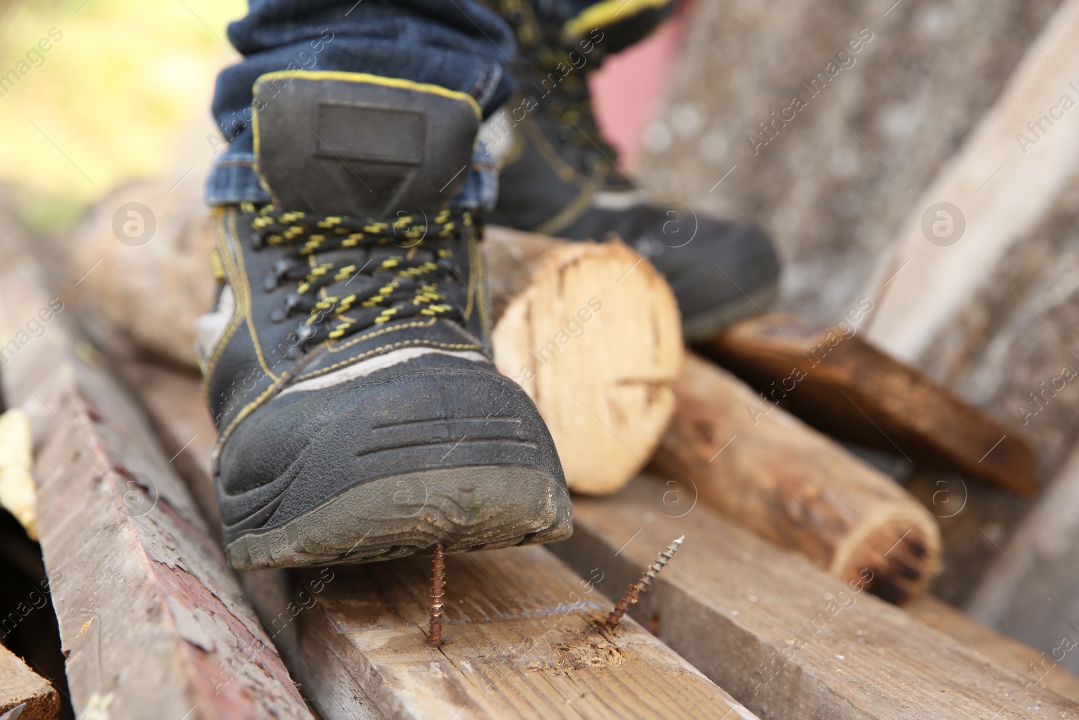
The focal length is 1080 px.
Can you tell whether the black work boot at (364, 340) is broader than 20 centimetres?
No.

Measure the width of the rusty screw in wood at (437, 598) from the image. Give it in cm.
0.3

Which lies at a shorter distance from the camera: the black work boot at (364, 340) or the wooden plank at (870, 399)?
black work boot

